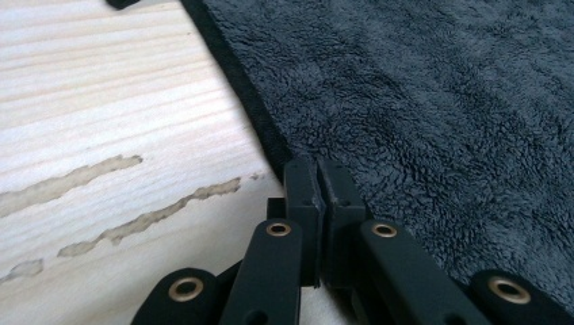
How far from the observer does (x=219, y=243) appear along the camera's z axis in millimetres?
102

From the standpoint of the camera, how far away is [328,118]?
13.4cm

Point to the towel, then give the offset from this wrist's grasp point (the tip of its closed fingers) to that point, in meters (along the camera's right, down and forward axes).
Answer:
[435, 114], offset (0.066, -0.032, 0.035)

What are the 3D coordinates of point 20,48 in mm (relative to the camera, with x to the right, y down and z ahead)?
(-110, -48, 121)

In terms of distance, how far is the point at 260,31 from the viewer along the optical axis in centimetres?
15.2

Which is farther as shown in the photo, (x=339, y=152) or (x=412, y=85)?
(x=412, y=85)

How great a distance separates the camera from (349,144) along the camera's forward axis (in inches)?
5.12

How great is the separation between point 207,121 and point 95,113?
0.043 meters

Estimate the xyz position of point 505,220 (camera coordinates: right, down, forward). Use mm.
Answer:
(96, 25, 128)

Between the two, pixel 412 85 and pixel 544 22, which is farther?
pixel 544 22

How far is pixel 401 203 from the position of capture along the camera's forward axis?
0.387ft

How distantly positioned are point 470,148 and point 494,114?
0.107ft

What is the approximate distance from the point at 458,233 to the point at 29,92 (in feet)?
0.576

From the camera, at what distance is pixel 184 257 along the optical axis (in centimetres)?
9.8

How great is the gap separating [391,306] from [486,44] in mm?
199

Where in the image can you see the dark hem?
(267, 136)

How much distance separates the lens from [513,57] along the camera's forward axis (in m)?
0.185

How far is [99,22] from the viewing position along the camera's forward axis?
0.135 m

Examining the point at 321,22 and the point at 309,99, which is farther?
the point at 321,22
